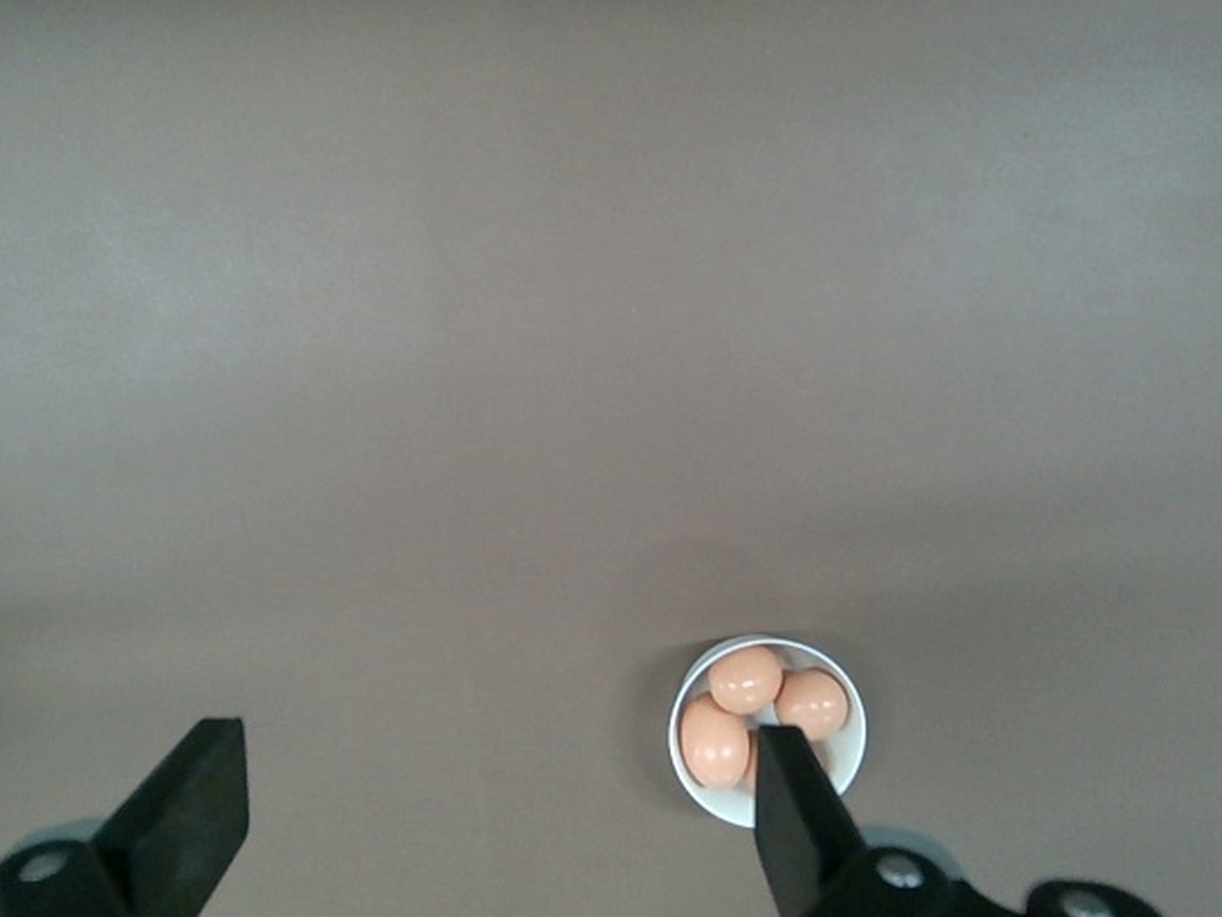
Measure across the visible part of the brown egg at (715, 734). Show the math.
True size ~ 4.8 cm
Edge pixels: (715, 702), (715, 785)
Size in the image = 785 - 702 = 83 px
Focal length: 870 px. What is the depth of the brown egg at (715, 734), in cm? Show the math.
Distance = focal length * true size / size in the image = 870 * 4.8 / 83 = 50.3 cm
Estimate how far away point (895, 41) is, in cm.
52.4
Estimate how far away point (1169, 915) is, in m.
0.57
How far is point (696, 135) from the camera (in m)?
0.53
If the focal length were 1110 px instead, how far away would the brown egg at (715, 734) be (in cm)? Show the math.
Distance = focal length * true size / size in the image = 1110 * 4.8 / 83 = 64.2 cm
